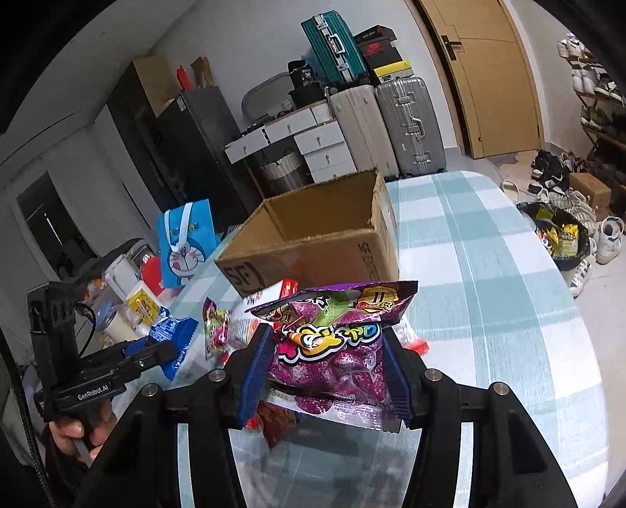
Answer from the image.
Question: closer to camera: the point at (384, 213) or the point at (328, 147)?
Answer: The point at (384, 213)

Question: how far the point at (344, 406) from the point at (216, 156)
I need it in meters.
Answer: 2.73 m

Question: Judging by depth only, is the point at (290, 276) nearer to the viewer than the point at (272, 79)? Reply YES or NO.
Answer: YES

Question: whats closer to the camera the point at (344, 406) or the point at (475, 135)
Answer: The point at (344, 406)

